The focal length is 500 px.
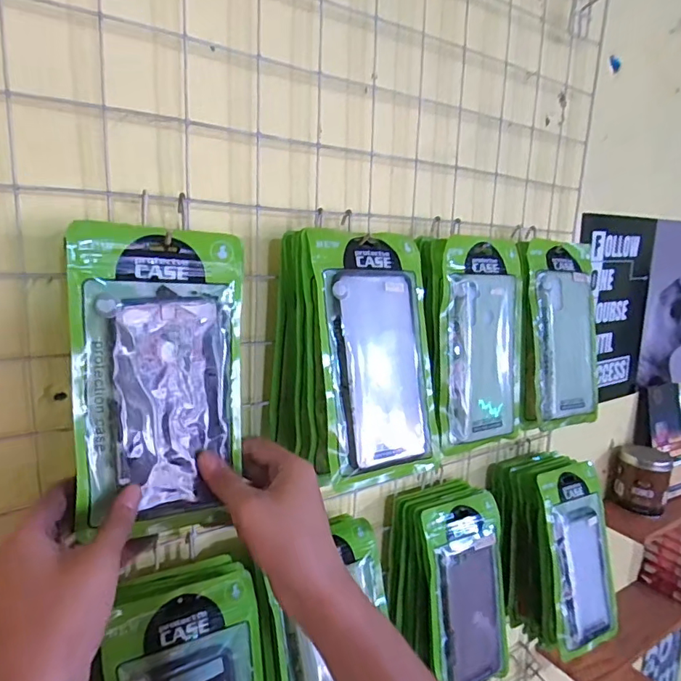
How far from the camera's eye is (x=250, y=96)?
1.341 feet

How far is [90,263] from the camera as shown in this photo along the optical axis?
319 millimetres

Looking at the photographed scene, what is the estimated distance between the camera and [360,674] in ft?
0.977

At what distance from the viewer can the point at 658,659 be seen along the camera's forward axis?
3.807ft

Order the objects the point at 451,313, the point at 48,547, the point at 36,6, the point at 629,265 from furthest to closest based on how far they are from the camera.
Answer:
the point at 629,265, the point at 451,313, the point at 36,6, the point at 48,547

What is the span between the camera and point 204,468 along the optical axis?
0.353 m

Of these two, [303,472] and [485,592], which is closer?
[303,472]

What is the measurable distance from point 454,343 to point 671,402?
66.2 cm

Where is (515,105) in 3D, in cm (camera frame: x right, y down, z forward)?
(20.0, -26.9, 57.0)

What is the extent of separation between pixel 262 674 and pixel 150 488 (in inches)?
7.45

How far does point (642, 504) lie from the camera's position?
0.814 meters

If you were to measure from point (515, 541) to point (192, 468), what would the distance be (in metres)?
0.458

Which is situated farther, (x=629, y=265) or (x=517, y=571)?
(x=629, y=265)

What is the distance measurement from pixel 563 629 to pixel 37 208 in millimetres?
687

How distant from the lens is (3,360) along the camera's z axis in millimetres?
348

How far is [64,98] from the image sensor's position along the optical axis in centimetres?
34.4

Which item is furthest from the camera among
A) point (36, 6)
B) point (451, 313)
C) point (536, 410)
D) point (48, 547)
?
point (536, 410)

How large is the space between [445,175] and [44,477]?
1.513ft

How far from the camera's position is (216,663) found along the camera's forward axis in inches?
14.93

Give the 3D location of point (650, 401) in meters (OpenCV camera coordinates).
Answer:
(0.536, 0.105, 0.861)

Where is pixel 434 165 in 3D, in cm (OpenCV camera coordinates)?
(10.0, -18.5, 52.8)

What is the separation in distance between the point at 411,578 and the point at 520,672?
40.8 cm

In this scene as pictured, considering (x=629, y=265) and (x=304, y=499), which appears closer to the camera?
(x=304, y=499)
